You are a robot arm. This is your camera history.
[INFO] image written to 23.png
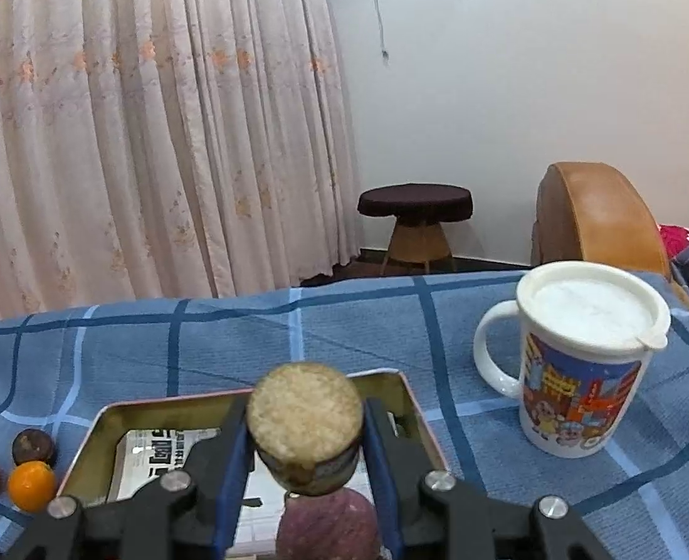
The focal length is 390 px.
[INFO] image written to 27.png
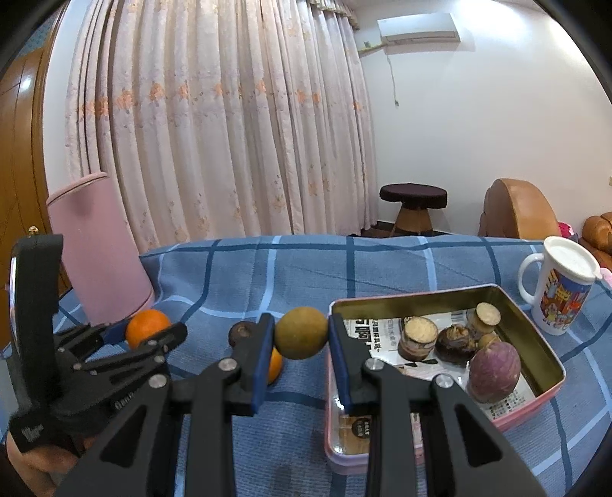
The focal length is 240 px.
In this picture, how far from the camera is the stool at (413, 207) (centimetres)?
The camera sees the stool at (413, 207) at a depth of 178.7 cm.

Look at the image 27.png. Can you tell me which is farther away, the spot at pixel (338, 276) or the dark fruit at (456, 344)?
Of the spot at pixel (338, 276) and the dark fruit at (456, 344), the camera is farther from the spot at pixel (338, 276).

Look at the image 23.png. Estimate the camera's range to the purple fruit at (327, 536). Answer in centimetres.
From where the picture was taken, the purple fruit at (327, 536) is about 12.6 cm away.

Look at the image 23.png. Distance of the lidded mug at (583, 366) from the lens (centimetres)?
The camera's distance to the lidded mug at (583, 366) comes out to 16.5 cm.

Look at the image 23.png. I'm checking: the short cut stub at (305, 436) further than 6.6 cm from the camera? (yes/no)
Yes.

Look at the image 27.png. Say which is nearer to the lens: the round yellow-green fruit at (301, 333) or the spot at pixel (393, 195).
Weighing the round yellow-green fruit at (301, 333) against the spot at pixel (393, 195) for camera distance, the nearer is the round yellow-green fruit at (301, 333).

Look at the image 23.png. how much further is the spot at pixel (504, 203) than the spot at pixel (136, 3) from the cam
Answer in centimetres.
Along the optical axis, the spot at pixel (504, 203) is offset behind the spot at pixel (136, 3) by 126.8 cm.

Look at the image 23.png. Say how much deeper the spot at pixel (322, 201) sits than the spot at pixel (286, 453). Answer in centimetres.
Along the optical axis, the spot at pixel (322, 201) lies beyond the spot at pixel (286, 453) by 215.8 cm.

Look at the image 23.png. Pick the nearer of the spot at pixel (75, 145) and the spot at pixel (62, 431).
Out of the spot at pixel (75, 145) and the spot at pixel (62, 431), closest to the camera is the spot at pixel (62, 431).

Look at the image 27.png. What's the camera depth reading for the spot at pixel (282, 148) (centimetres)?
The spot at pixel (282, 148) sits 134.7 cm from the camera.

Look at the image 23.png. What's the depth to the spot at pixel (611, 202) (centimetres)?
The estimated depth of the spot at pixel (611, 202) from the camera is 94.5 cm.

